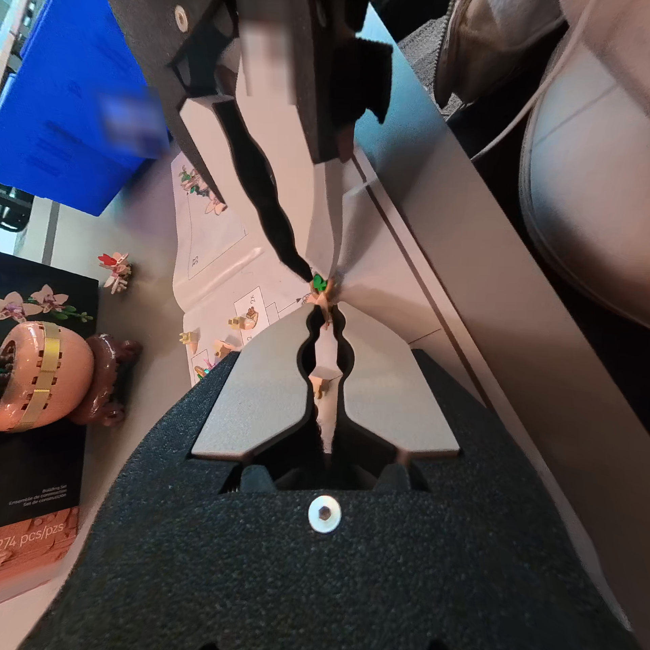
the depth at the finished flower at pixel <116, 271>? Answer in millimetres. ~281 millimetres
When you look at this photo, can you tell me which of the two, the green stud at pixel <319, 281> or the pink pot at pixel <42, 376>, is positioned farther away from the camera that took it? The pink pot
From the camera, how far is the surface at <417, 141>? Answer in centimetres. ~14.6 centimetres
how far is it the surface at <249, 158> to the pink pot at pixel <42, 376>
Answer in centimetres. ~20.4 centimetres
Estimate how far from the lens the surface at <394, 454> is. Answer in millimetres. ~64 millimetres
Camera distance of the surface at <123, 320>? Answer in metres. ~0.277 metres
